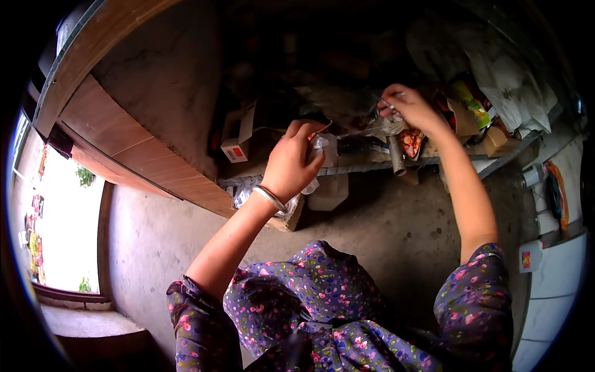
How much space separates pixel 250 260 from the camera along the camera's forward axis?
2.550ft

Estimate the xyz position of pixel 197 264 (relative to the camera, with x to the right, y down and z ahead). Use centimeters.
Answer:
(-17.1, 12.8, 25.2)

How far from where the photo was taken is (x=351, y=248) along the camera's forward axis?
2.512 ft

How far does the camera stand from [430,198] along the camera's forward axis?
2.645 ft

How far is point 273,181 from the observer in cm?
28.2

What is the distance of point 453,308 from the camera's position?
0.17m

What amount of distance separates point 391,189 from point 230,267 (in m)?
0.78

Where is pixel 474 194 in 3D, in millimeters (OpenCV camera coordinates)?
(289, 17, 228)

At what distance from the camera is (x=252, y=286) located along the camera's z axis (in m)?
0.44

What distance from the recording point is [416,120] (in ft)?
0.89

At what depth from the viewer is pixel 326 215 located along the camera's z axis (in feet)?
2.69

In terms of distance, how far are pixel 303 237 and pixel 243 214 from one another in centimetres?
56.3

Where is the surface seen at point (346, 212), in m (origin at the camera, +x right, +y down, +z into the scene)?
(0.182, 0.122, 0.821)

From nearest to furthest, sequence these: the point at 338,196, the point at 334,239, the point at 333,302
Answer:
the point at 333,302
the point at 338,196
the point at 334,239

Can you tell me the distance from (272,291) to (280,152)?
395 mm

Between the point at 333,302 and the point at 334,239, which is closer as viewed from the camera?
the point at 333,302

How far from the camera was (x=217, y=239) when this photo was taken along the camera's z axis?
10.57 inches

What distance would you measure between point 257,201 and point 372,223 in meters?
0.66

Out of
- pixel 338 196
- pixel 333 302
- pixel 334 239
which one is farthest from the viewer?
pixel 334 239

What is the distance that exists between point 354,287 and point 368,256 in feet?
1.29

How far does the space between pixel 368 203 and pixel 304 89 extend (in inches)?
24.00
